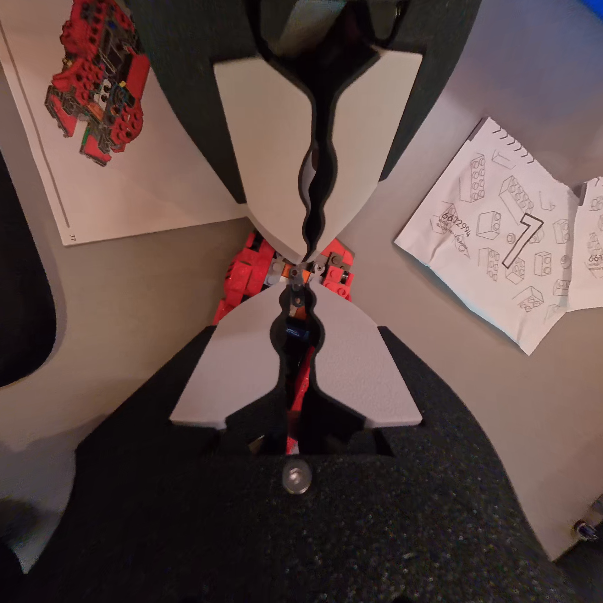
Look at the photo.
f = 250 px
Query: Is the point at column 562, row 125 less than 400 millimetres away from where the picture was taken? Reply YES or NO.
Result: YES
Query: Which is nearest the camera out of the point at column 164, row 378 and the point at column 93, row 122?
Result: the point at column 164, row 378
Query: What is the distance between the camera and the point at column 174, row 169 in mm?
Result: 146 millimetres
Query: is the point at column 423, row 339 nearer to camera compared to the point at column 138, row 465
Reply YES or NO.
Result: NO
